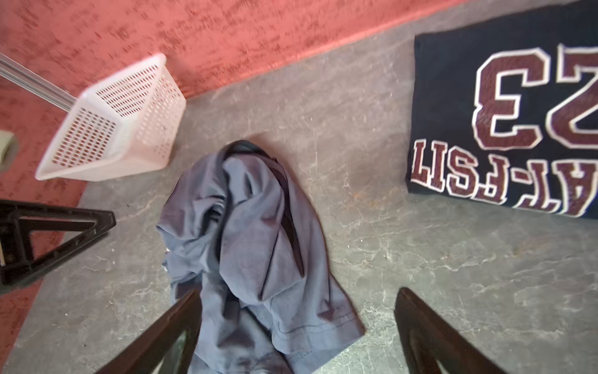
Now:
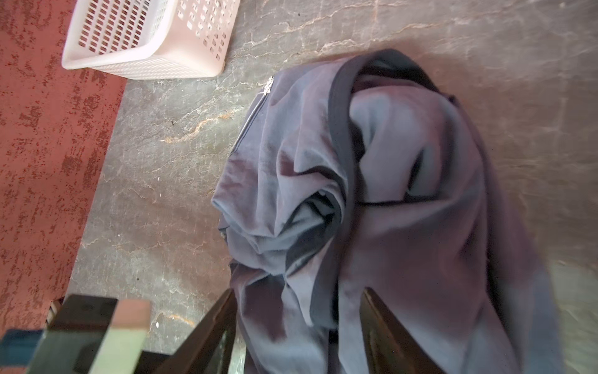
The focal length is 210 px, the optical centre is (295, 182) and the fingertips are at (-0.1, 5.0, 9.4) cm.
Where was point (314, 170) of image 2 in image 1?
[211, 196]
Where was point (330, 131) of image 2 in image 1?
[216, 176]
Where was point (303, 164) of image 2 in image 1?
[205, 193]
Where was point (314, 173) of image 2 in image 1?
[211, 197]
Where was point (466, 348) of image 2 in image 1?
[271, 252]
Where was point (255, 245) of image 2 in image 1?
[184, 251]
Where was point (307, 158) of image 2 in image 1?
[206, 193]
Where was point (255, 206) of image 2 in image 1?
[183, 228]
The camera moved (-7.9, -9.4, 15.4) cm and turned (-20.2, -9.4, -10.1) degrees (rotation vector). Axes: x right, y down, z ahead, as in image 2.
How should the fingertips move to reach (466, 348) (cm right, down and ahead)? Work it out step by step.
In image 1: (271, 252)
Lens distortion: small
Corrected for the turn = (271, 252) rotated by (20.2, 9.4, 10.1) degrees = (301, 174)
Disparity in y = 174 - 348 = -174 px
Pixels from centre = 174 - 182 = -8 px
Depth = (focal length * move down - pixels from centre * move ahead) / disparity = (210 * (-9.4) - (-8) * 15.4) / (-174) = (-1974 - (-123.2)) / (-174) = -1850.8 / (-174) = 10.6 cm
Right of the camera ~ 8.7 cm
Down from the camera ~ 7.9 cm
From the fingertips = (right, down, depth) - fingertips = (8.7, 7.9, 10.6) - (-0.1, 5.0, 9.4) = (8.8, 2.9, 1.2) cm
Between the fingers? no
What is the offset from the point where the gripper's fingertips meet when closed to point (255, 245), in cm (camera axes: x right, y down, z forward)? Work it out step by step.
In image 1: (184, 251)
Lens distortion: small
Corrected for the turn = (184, 251) rotated by (20.2, 9.4, 10.1) degrees = (225, 157)
Disparity in y = 157 - 245 = -88 px
Pixels from centre = 157 - 182 = -25 px
Depth = (focal length * move down - pixels from centre * move ahead) / disparity = (210 * (-9.4) - (-25) * 15.4) / (-88) = (-1974 - (-385)) / (-88) = -1589 / (-88) = 18.1 cm
Right of the camera ~ -3.4 cm
Down from the camera ~ 5.1 cm
From the fingertips = (right, down, depth) - fingertips = (-3.4, 5.1, 18.1) - (-0.1, 5.0, 9.4) = (-3.3, 0.1, 8.7) cm
Between the fingers? no
